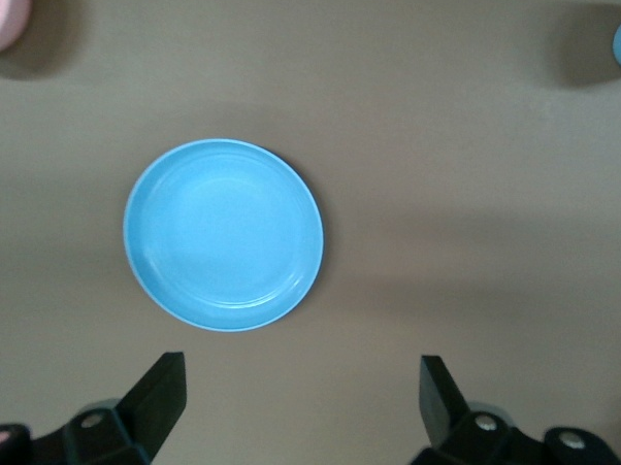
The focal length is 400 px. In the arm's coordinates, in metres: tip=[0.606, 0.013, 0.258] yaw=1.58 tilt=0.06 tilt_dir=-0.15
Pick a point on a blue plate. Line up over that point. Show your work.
Blue plate: at (223, 235)
Where the gripper would land: (321, 237)
Error right in the image ≈ -0.102 m
Error up in the image ≈ 0.001 m
Image right, in the arm's axes = (cos(yaw), sin(yaw)) = (cos(1.58), sin(1.58)) = (-0.009, 1.000)
Image up, in the arm's axes = (-sin(yaw), cos(yaw)) = (-1.000, -0.009)
Move = error right × image right + error up × image up = -0.102 × (-0.009, 1.000) + 0.001 × (-1.000, -0.009) = (0.000, -0.102) m
Target = tip + move = (0.606, 0.013) + (0.000, -0.102) = (0.606, -0.089) m
Length of the move = √(0.000² + (-0.102)²) = 0.102 m
Lined up already (within 0.02 m)? 0.102 ≥ 0.02, so no
